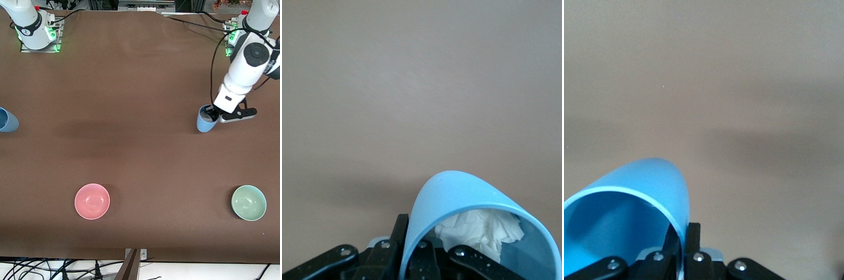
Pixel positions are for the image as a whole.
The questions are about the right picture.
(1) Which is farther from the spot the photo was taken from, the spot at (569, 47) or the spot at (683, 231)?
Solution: The spot at (569, 47) is deeper.
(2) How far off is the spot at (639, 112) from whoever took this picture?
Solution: 41.0 centimetres.
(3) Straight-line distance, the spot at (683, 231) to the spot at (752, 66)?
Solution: Looks like 29.8 centimetres.
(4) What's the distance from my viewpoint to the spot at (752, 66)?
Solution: The depth is 38.0 centimetres.
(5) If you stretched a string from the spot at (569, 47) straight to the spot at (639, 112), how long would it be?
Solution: That's roughly 13.6 centimetres.
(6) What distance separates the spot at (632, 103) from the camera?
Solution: About 40.4 centimetres from the camera.
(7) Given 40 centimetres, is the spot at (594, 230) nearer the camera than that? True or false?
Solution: true
